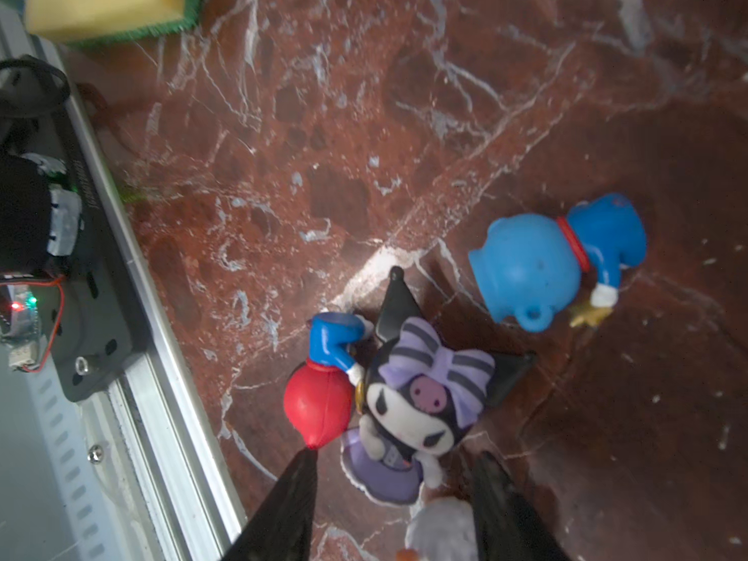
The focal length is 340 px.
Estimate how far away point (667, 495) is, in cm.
10.4
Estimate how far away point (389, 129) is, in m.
0.138
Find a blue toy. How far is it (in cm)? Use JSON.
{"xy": [535, 254], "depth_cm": 9.4}
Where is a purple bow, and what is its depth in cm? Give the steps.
Position in the image: (460, 371)
Edge pixels: (393, 347), (485, 397)
Apparent span = √((485 - 393)² + (397 - 347)²) = 105 px
Physical span ≈ 2.9 cm
Distance from the camera = focal length · physical span / apparent span = 340 · 2.9 / 105 = 9.4 cm
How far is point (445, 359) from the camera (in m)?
0.099
